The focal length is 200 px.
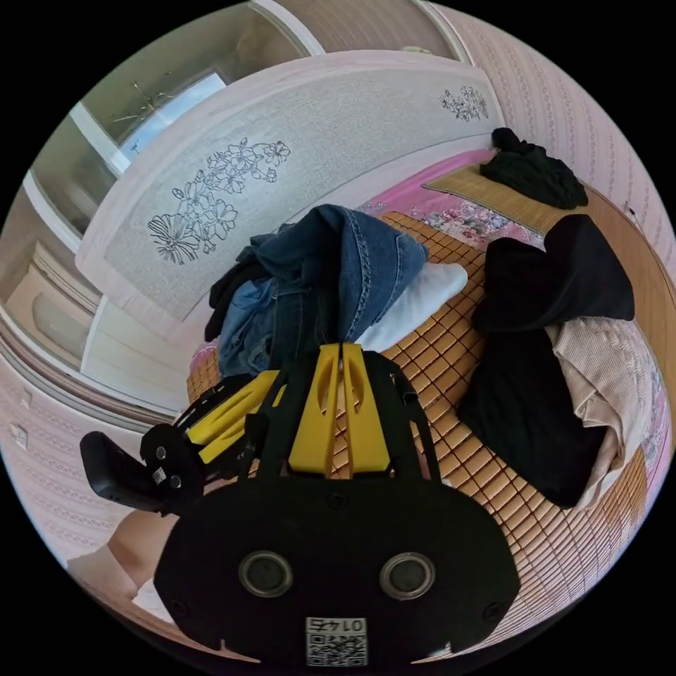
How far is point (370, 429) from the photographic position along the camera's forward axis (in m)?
0.070

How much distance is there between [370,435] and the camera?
0.223 feet

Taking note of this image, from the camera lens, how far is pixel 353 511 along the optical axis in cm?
4.1

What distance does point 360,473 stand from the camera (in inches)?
2.25

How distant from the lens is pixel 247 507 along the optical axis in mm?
40

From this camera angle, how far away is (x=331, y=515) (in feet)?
0.133

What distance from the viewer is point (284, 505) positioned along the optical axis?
0.042 m

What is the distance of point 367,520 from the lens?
0.128 feet

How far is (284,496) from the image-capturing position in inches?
1.76
